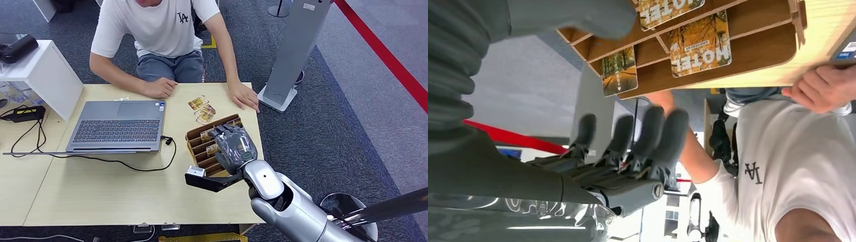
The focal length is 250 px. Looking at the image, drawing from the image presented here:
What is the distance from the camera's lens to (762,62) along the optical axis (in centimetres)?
18.5

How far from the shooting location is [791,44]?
0.17 meters

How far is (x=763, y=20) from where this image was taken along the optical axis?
0.542 feet

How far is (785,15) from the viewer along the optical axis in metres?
0.16

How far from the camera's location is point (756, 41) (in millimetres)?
190

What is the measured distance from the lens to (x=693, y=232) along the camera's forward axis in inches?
51.00

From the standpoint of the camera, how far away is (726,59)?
175 millimetres
